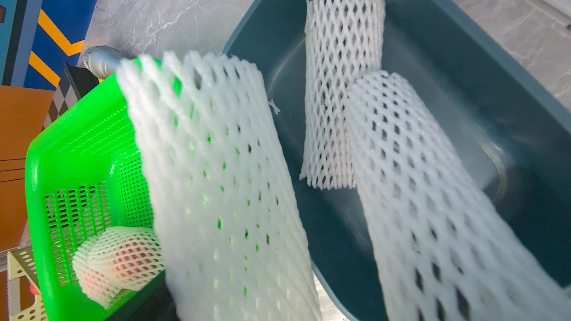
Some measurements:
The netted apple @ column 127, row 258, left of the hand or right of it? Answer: I'd say left.
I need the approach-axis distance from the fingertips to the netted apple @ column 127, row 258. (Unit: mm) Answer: Looks like 119 mm.
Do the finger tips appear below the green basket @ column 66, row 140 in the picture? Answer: Yes.
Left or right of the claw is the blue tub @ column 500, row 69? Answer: Right, judging by the image.
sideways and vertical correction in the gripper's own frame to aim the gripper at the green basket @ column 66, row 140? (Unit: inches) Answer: Go 12.4 in to the left and 1.6 in down.
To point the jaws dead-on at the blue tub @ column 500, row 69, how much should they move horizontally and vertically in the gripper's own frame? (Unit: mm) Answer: The sideways and vertical offset from the gripper's axis to the blue tub @ column 500, row 69 is 101 mm to the right and 69 mm up.
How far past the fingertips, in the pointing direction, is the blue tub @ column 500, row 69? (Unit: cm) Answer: It's 5.2 cm.
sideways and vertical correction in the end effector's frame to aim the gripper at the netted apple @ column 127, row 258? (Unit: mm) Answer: To center the netted apple @ column 127, row 258 on the tool axis, the gripper moves 224 mm to the left and 159 mm down.
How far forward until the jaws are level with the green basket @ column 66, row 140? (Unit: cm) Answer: About 19.2 cm, forward only.
